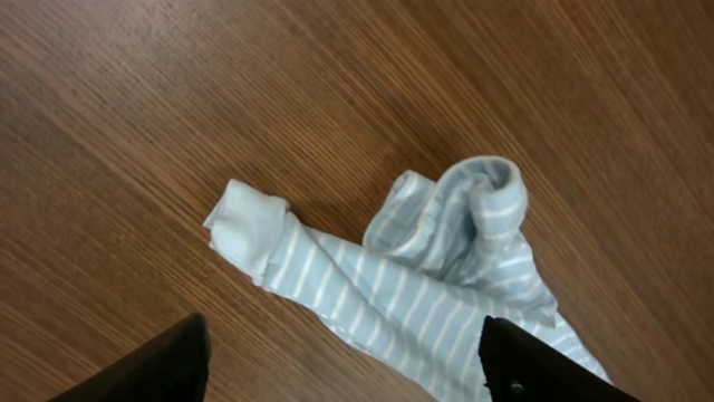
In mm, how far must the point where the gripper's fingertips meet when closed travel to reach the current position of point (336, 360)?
116

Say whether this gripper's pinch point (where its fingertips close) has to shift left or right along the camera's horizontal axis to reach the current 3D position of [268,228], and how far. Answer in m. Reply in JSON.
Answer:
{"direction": "left", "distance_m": 0.038}

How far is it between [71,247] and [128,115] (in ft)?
0.220

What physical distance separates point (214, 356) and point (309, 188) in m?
0.100

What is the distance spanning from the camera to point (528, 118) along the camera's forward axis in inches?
7.78

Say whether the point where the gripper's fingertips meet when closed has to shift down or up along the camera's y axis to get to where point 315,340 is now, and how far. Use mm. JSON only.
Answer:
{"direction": "down", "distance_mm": 40}

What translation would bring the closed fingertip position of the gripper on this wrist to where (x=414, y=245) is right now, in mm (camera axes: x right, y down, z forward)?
(30, -13, 82)

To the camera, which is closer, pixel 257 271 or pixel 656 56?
pixel 257 271

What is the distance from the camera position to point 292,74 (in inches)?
6.81

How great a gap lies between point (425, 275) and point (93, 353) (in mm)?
167

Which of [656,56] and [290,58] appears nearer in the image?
[290,58]

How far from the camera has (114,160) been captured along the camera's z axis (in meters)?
0.165

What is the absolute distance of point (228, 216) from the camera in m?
0.161

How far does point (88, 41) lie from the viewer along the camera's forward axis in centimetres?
15.6

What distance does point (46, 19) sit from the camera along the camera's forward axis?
0.501 feet

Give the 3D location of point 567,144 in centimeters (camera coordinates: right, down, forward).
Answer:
(12.1, -3.1, 20.4)

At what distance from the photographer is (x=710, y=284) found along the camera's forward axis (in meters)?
0.236

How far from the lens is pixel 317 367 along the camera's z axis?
0.643 feet

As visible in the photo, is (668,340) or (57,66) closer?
(57,66)

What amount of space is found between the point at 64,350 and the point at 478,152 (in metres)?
0.229

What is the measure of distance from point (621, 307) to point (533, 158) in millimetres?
117

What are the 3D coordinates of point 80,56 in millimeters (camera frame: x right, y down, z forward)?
(-119, -63, 157)

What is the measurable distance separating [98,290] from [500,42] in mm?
236

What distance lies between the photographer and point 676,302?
0.233 m

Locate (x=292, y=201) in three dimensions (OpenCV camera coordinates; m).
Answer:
(-0.030, 0.001, 0.181)

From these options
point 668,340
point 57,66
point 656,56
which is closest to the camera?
point 57,66

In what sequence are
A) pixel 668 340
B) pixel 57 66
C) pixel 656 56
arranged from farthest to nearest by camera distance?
pixel 668 340, pixel 656 56, pixel 57 66
